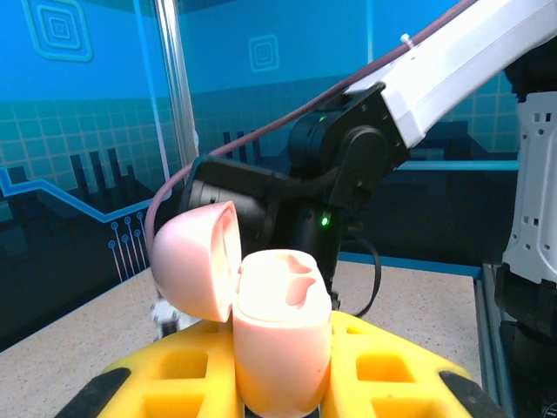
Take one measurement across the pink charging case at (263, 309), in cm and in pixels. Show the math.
Actual span ≈ 4.5 cm
Opposite edges: (188, 211), (325, 390)
Apparent span = sqrt((325 - 188)^2 + (390 - 211)^2) = 225 px
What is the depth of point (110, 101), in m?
0.754
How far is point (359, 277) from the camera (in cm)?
69.7
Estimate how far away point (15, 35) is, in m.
0.586
